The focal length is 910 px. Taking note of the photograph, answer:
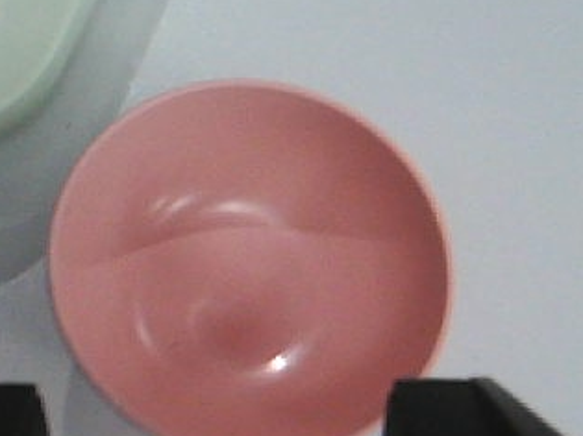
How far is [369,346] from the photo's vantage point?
0.330m

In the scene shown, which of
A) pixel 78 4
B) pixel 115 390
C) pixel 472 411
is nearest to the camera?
pixel 472 411

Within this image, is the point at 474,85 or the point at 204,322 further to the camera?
the point at 474,85

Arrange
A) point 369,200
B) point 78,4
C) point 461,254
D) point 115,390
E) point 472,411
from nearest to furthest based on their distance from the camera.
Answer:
point 472,411 → point 115,390 → point 78,4 → point 369,200 → point 461,254

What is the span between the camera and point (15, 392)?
106mm

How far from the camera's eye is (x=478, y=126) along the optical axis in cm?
39.8

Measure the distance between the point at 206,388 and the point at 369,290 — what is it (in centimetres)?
6.9

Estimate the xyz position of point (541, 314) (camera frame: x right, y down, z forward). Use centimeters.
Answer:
(9.8, 3.8, 37.5)

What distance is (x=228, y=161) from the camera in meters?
0.329

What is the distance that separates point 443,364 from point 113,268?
13.4cm

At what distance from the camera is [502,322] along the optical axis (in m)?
0.371

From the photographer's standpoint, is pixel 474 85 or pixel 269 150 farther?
pixel 474 85

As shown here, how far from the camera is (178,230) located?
328 mm

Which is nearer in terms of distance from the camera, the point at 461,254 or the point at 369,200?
the point at 369,200

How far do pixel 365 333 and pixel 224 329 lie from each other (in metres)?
0.051

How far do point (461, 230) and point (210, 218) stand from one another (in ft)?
0.358

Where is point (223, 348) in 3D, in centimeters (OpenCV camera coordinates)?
(-2.5, 4.8, 33.3)

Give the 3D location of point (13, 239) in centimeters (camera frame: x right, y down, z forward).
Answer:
(-10.9, 0.8, 34.8)

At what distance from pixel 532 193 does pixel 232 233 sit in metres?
0.132

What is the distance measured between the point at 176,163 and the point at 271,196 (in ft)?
0.135

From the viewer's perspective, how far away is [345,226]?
1.141ft

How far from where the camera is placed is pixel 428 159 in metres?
0.390

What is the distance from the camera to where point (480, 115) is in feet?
1.314
